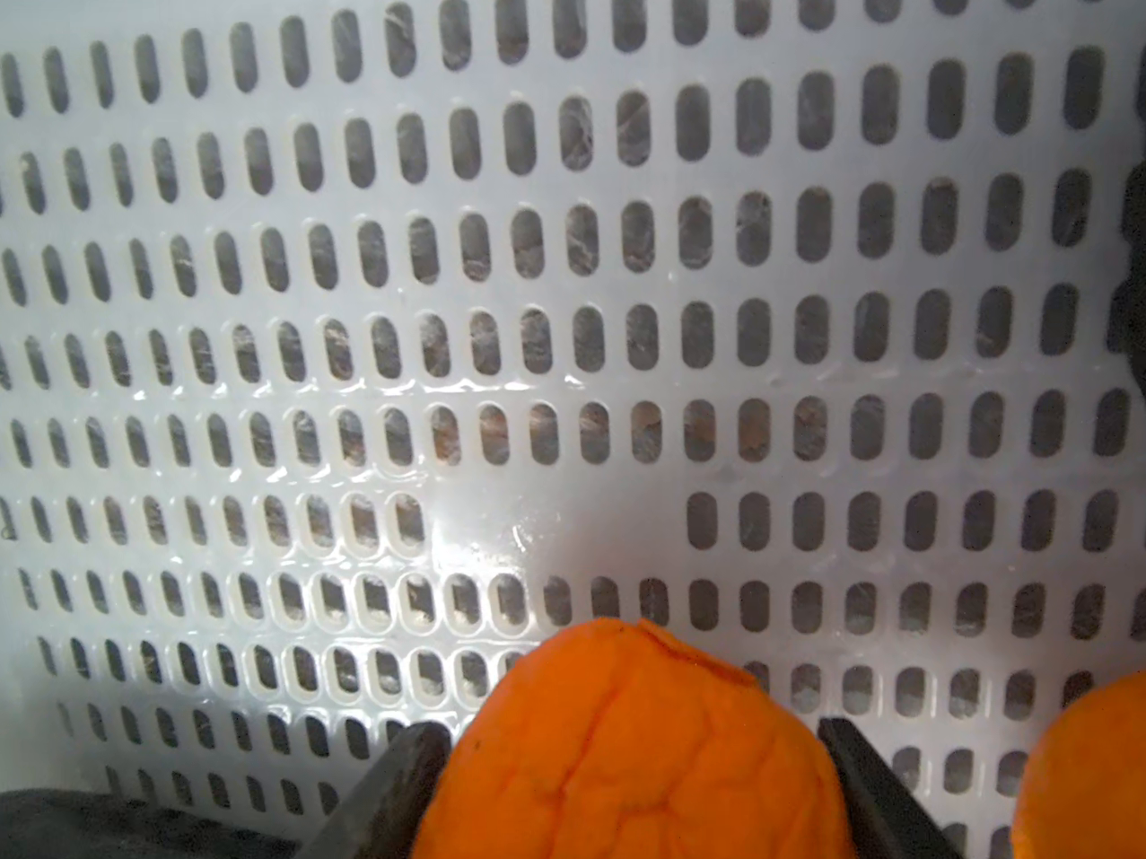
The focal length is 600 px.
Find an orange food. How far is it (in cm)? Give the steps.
Location: (635, 843)
Edges: (432, 802), (843, 802)
Size in pixels = 843 - 432 = 411 px
Physical size ≈ 5.1 cm
Distance from the camera = focal length * physical size / size in pixels = 600 * 5.1 / 411 = 7.4 cm
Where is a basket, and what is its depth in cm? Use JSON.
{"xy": [396, 290], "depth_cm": 11.3}
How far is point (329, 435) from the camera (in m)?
0.12
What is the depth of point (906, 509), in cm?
11.0
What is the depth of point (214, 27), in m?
0.10
